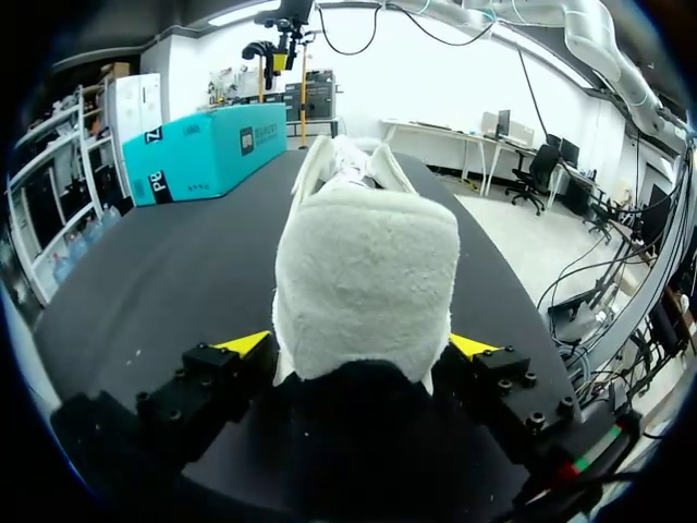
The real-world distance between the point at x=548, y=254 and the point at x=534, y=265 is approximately 39.0 centimeters.
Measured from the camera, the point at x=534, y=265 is 142.7 centimeters away.
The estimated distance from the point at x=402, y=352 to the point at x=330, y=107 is 284.9 centimeters.
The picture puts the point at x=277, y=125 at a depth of 53.5 centimeters.
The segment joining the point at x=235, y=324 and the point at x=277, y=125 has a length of 57.5 centimeters.
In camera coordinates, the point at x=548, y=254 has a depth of 156.2 centimeters.
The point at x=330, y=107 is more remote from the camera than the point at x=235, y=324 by 212.6 centimeters.
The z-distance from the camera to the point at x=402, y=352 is 6.1 centimeters.
